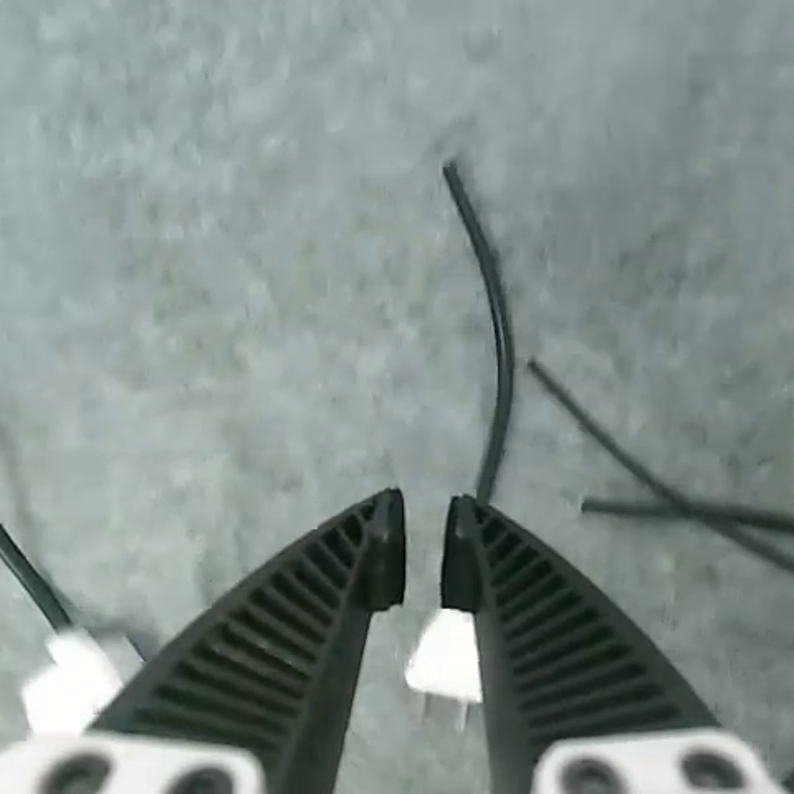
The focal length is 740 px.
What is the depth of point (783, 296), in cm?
22.8
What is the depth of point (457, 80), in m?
0.244
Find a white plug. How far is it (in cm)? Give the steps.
Position in the image: (91, 669)
Opposite edges: (29, 725), (110, 635)
Span in the image = sqrt((110 - 29)**2 + (725 - 635)**2) = 121 px
Physical span ~ 3.6 cm
Depth = focal length * physical span / span in the image = 740 * 3.6 / 121 = 22.0 cm
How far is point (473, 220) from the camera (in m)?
0.237
